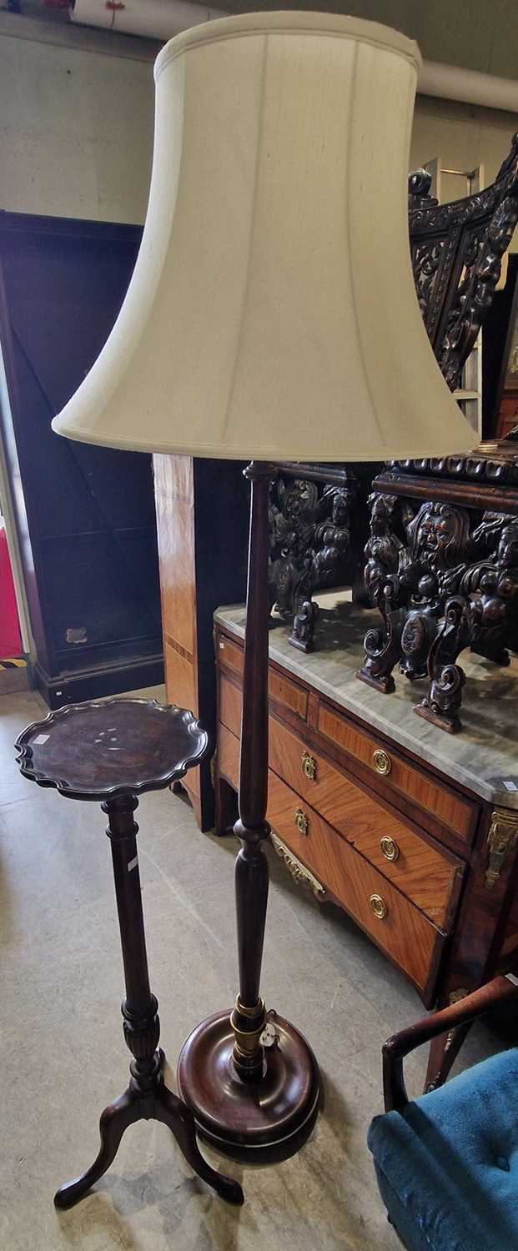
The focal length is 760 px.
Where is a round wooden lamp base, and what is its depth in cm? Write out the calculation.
Pixel: (253, 1102)
Opposite edges: (184, 1042), (308, 1136)
Size in the image = √((308 − 184)² + (1136 − 1042)²) = 156 px
Actual size ≈ 31.9 cm
Distance from the camera = focal length × actual size ÷ size in the image = 760 × 31.9 ÷ 156 = 155.4 cm
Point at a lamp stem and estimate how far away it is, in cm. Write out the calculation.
Pixel: (255, 791)
Opposite edges: (245, 1076), (255, 460)
Size in the image = √((255 − 245)² + (1076 − 460)²) = 616 px
Actual size ≈ 105.4 cm
Distance from the camera = focal length × actual size ÷ size in the image = 760 × 105.4 ÷ 616 = 130.0 cm
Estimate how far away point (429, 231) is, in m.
1.594
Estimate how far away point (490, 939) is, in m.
1.378
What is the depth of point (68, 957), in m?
1.951
